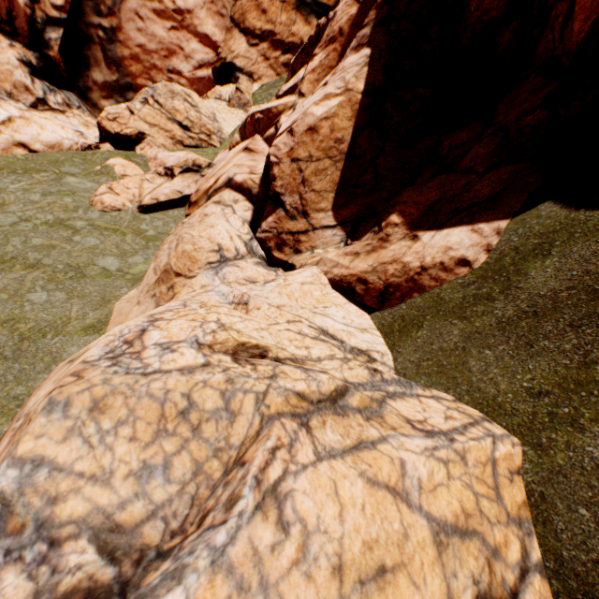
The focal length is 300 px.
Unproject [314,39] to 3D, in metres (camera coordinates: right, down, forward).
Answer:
(0.94, -15.77, 18.19)

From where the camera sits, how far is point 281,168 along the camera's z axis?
492 inches

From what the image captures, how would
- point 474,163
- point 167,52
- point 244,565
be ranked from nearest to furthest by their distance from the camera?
point 244,565, point 474,163, point 167,52

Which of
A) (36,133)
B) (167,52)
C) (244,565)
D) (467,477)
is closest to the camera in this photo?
(244,565)

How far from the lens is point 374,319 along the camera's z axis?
953 cm

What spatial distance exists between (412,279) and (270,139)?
43.8ft

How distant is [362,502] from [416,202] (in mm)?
8699

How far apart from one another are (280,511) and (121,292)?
42.8ft

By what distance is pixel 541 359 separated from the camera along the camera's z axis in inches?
241

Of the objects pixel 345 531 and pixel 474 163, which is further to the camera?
pixel 474 163

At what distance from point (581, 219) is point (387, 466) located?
22.7 feet

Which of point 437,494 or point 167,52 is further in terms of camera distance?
point 167,52

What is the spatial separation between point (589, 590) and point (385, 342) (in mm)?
5659

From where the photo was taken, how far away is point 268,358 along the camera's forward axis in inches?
240

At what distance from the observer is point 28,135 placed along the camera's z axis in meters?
22.8

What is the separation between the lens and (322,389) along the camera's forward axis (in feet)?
17.6

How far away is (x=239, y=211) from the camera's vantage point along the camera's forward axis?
1483 centimetres

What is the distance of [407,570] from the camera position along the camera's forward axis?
3.75 metres

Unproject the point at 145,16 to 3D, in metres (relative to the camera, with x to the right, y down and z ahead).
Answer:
(-14.80, -27.22, 28.80)

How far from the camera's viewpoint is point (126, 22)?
93.1 ft

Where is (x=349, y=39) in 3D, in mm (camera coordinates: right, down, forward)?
(2554, -13245, 15273)

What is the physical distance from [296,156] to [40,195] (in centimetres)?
1541
